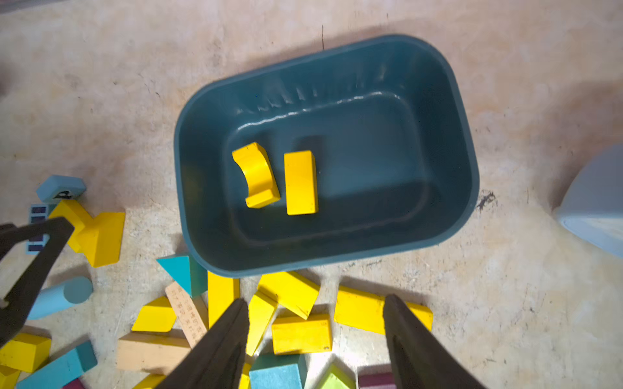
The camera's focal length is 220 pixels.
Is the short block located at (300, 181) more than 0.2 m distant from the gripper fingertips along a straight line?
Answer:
No.
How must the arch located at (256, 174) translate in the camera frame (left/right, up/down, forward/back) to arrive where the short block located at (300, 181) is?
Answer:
0.048 m right, then 0.008 m down, then 0.017 m back.
